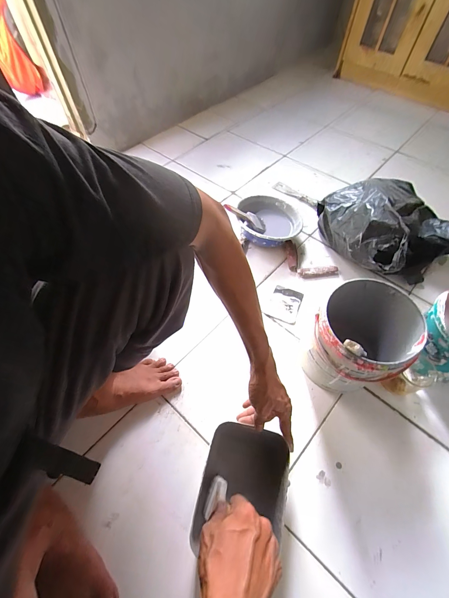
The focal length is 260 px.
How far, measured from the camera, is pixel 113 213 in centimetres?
22.3

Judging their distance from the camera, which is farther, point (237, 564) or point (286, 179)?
point (286, 179)

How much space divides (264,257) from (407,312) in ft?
1.297

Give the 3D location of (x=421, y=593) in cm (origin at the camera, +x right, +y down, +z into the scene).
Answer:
(31.7, 47.6, 40.3)

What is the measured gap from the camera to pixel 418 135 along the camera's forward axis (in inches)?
45.22

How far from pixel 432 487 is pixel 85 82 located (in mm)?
1409

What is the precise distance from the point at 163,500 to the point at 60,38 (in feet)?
3.966

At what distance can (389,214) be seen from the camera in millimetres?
618

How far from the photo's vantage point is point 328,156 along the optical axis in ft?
3.529

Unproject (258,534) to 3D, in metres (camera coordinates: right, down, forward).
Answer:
(0.036, 0.250, 0.265)

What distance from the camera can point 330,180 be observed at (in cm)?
99.7

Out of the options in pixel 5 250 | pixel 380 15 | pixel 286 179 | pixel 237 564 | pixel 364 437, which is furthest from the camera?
pixel 380 15

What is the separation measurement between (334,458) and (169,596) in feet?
1.192

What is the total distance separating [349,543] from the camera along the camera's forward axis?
433 millimetres

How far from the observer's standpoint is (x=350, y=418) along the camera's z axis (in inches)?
21.67

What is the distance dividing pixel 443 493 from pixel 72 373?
2.206ft

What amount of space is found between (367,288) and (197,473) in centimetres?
50.0

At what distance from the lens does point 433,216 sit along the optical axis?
0.777 metres

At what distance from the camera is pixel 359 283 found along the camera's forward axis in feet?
1.794

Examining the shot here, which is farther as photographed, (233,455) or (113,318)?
(233,455)

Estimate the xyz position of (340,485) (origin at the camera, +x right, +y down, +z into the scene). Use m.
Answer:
(0.219, 0.353, 0.481)

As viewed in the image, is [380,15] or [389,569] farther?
[380,15]

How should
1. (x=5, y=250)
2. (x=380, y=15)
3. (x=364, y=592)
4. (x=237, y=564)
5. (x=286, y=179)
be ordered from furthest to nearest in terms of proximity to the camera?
(x=380, y=15)
(x=286, y=179)
(x=364, y=592)
(x=237, y=564)
(x=5, y=250)
